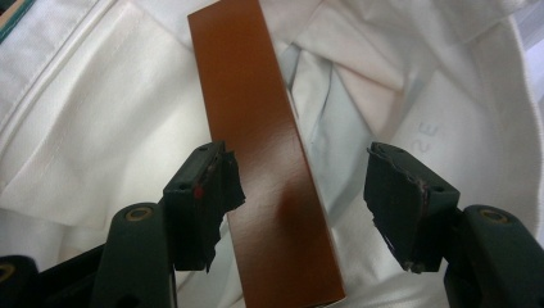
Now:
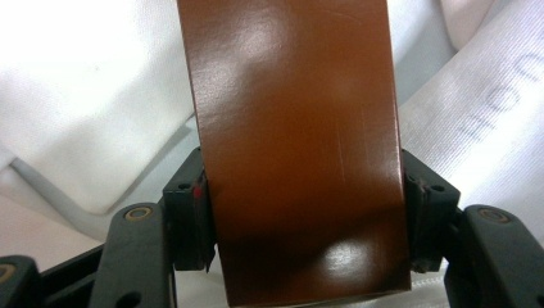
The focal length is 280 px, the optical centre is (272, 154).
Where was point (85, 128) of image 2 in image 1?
hidden
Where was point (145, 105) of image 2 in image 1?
hidden
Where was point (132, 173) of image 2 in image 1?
hidden
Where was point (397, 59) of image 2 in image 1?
[355, 165]
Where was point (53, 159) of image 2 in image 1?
hidden
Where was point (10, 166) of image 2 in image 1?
hidden
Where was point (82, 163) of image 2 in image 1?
hidden
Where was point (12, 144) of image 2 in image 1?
hidden
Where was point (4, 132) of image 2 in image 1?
hidden
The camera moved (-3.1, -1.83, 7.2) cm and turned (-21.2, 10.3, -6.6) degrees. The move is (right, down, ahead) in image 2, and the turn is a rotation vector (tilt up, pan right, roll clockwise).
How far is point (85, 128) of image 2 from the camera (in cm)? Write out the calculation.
Same point in image 1: hidden, so can't triangulate
Estimated depth ≈ 13.8 cm
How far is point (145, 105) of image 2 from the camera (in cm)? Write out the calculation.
Same point in image 1: hidden, so can't triangulate
Estimated depth ≈ 13.6 cm
